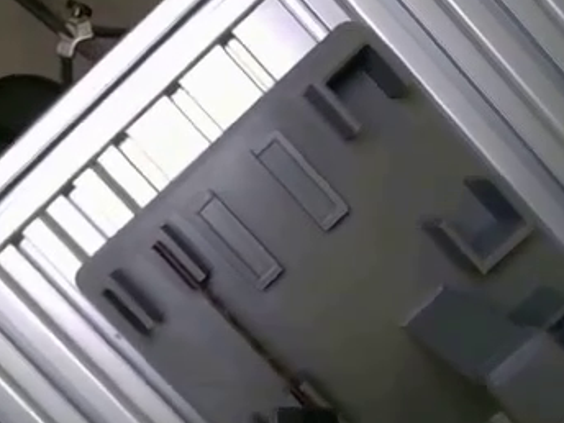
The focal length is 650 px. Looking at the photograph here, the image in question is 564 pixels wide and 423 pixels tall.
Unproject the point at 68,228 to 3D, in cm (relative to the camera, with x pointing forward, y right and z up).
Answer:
(35.2, -11.8, -1.0)

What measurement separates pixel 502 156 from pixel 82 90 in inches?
9.11

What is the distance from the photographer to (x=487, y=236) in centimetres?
34.4

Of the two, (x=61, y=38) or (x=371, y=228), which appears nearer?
(x=371, y=228)

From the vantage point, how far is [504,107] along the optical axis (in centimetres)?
36.4

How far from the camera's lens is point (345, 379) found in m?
0.354

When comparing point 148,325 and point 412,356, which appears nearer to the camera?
point 148,325

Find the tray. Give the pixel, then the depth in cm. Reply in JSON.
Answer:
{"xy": [382, 238], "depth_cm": 35.4}

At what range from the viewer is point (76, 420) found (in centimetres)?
35.3

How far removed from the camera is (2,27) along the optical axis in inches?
44.43

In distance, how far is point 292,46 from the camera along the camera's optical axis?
0.357 meters

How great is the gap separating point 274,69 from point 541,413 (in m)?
0.220

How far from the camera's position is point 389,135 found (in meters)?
0.354

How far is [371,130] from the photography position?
353mm

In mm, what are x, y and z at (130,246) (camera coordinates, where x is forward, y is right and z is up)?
(345, -82, -19)

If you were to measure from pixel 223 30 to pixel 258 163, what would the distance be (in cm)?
7.4

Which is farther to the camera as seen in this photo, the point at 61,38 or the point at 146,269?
the point at 61,38

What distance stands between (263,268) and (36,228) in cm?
12.7
